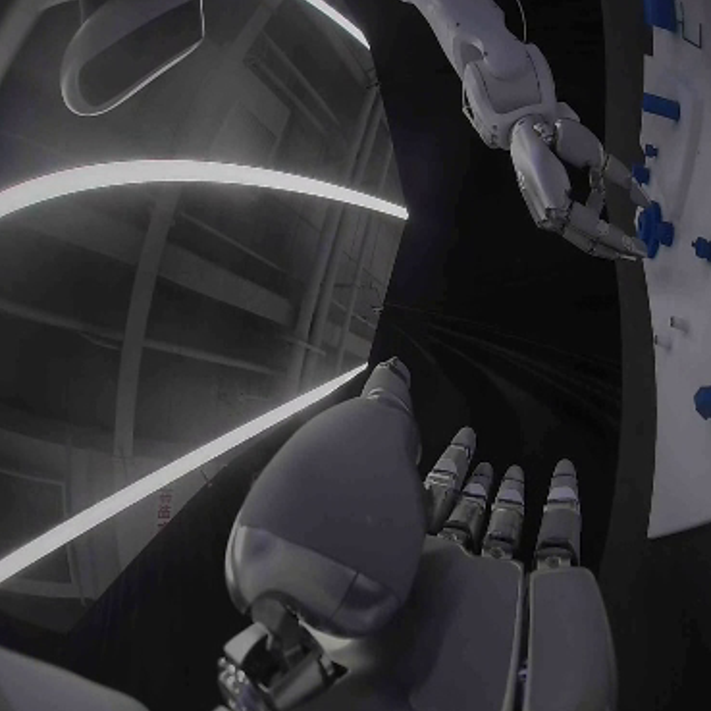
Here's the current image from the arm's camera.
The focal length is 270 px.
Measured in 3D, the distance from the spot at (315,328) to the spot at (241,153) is 147.6 centimetres.
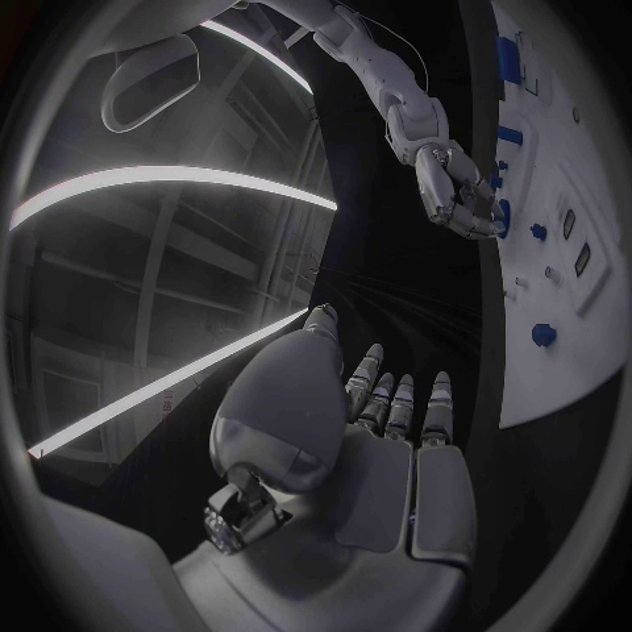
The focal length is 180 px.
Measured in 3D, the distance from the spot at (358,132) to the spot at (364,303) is 104.6 centimetres.
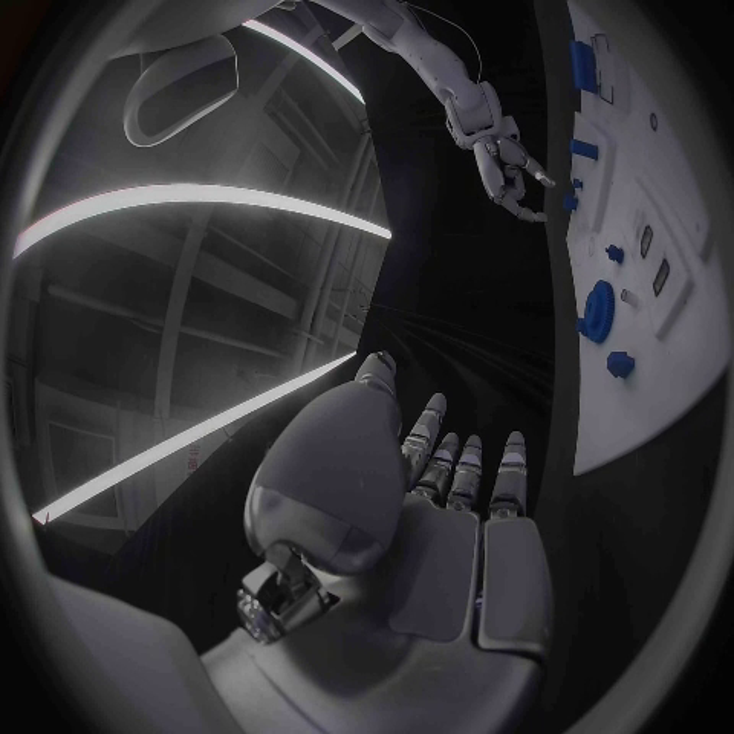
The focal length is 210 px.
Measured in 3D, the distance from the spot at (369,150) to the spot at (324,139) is 76.2 centimetres.
